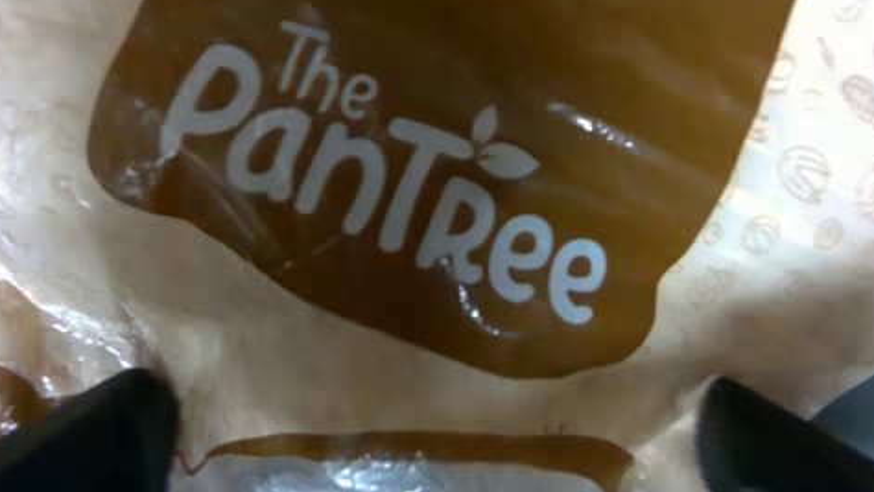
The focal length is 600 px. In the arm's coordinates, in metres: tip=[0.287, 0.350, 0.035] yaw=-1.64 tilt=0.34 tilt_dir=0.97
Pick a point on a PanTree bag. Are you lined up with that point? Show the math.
PanTree bag: at (452, 164)
Going straight down, the gripper lands at: (426, 405)
Gap right in the image ≈ 0.004 m
Gap up in the image ≈ 0.039 m
Image right, in the arm's axes = (cos(yaw), sin(yaw)) = (cos(-1.64), sin(-1.64)) = (-0.069, -0.998)
Image up, in the arm's axes = (-sin(yaw), cos(yaw)) = (0.998, -0.069)
Move = gap right × image right + gap up × image up = 0.004 × (-0.069, -0.998) + 0.039 × (0.998, -0.069) = (0.039, -0.007) m
New position = tip + move = (0.287, 0.350) + (0.039, -0.007) = (0.326, 0.343) m
Length of the move = √(0.039² + (-0.007)²) = 0.040 m
Lined up (within 0.02 m)? 0.040 ≥ 0.02, so no
